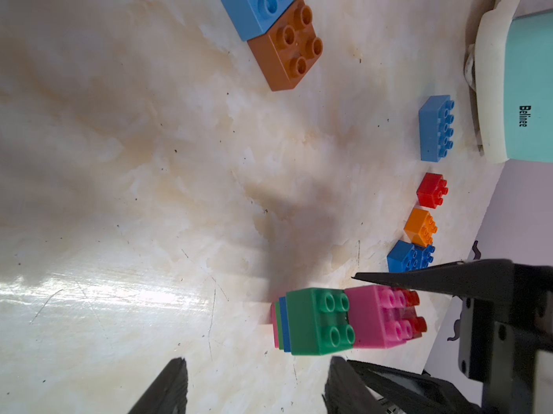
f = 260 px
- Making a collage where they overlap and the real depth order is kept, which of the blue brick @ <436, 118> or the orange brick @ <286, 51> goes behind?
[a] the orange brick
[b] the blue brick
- [b] the blue brick
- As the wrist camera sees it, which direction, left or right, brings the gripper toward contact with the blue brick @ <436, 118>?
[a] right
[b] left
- [a] right
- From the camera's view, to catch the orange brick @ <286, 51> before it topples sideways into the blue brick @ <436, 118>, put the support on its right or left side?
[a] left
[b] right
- [b] right
